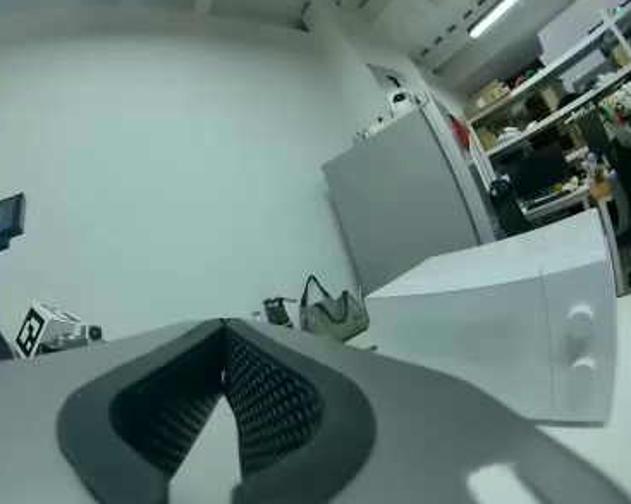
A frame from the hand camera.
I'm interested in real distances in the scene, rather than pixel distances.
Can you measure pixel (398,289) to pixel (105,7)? 1860 millimetres
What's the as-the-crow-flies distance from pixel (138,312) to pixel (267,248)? 534 millimetres
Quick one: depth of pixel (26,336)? 184 millimetres
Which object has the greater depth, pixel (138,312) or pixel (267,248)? pixel (267,248)
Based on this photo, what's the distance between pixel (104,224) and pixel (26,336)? 658 millimetres
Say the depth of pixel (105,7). 715 millimetres
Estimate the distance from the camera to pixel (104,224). 686 millimetres
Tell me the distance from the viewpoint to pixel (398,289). 589 millimetres
